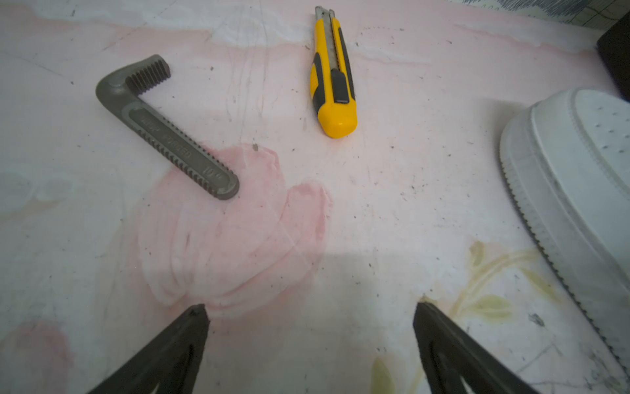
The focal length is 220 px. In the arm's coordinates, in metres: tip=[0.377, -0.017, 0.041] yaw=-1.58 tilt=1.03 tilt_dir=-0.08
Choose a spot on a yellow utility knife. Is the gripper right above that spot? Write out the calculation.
Yellow utility knife: at (331, 76)
Going straight down, the gripper lands at: (305, 320)
Gap right in the picture ≈ 0.017 m
Gap up in the picture ≈ 0.160 m
Picture right, in the arm's axes = (cos(yaw), sin(yaw)) = (cos(-1.58), sin(-1.58)) = (-0.009, -1.000)
Picture up, in the arm's axes = (-sin(yaw), cos(yaw)) = (1.000, -0.009)
Move = gap right × picture right + gap up × picture up = 0.017 × (-0.009, -1.000) + 0.160 × (1.000, -0.009) = (0.160, -0.018) m
New position = tip + move = (0.377, -0.017) + (0.160, -0.018) = (0.537, -0.035) m
Distance to move = √(0.160² + (-0.018)²) = 0.161 m
Lined up (within 0.02 m)? 0.161 ≥ 0.02, so no
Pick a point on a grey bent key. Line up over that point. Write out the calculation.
Grey bent key: at (132, 79)
Going straight down, the gripper lands at: (305, 320)
Gap right in the picture ≈ -0.125 m
Gap up in the picture ≈ 0.137 m
Picture right, in the arm's axes = (cos(yaw), sin(yaw)) = (cos(-1.58), sin(-1.58)) = (-0.009, -1.000)
Picture up, in the arm's axes = (-sin(yaw), cos(yaw)) = (1.000, -0.009)
Move = gap right × picture right + gap up × picture up = -0.125 × (-0.009, -1.000) + 0.137 × (1.000, -0.009) = (0.138, 0.124) m
New position = tip + move = (0.377, -0.017) + (0.138, 0.124) = (0.515, 0.107) m
Distance to move = √(0.138² + 0.124²) = 0.186 m
Already lined up (within 0.02 m)? 0.186 ≥ 0.02, so no
